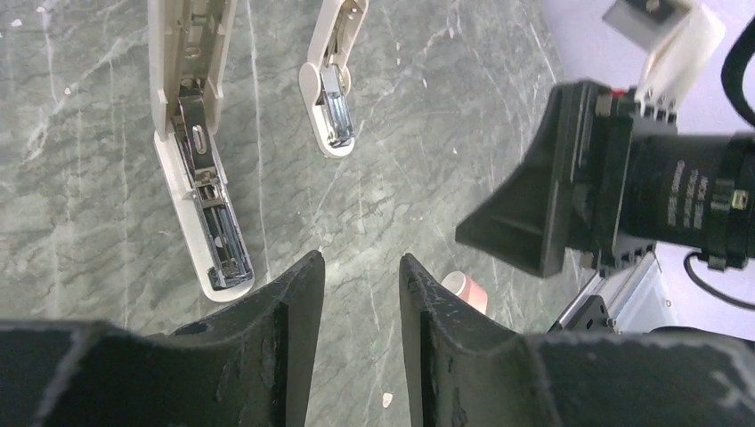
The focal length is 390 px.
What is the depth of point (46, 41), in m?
0.19
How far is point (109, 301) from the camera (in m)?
0.19
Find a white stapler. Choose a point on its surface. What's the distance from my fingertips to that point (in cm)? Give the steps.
Where the fingertips would meet: at (360, 261), depth ~ 14.9 cm
White stapler: at (323, 73), depth ~ 25.6 cm
Ahead = object depth - fingertip depth = 25.6 - 14.9 = 10.7 cm
Right of the fingertips ~ -2.9 cm
Down from the fingertips ~ -11.2 cm
Total distance = sqrt(ahead**2 + right**2 + down**2) = sqrt(10.7**2 + (-2.9)**2 + (-11.2)**2) = 15.8 cm
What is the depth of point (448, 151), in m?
0.35
